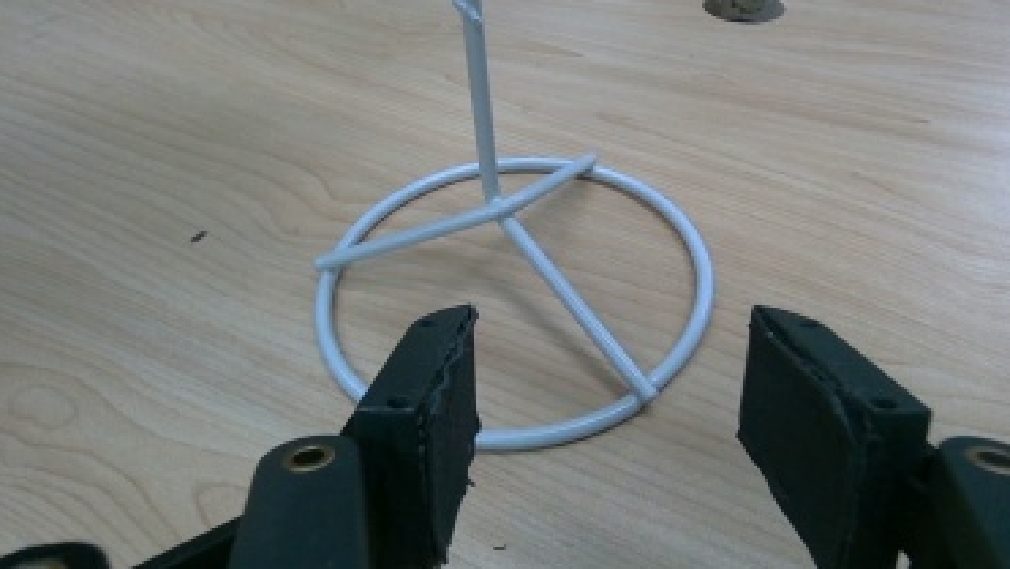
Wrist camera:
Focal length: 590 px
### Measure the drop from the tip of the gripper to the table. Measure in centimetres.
The tips are 5.9 centimetres up.

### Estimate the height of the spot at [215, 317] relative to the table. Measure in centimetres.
Its height is 0.0 centimetres.

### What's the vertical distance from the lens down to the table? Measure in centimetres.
The camera is at 14.7 centimetres.

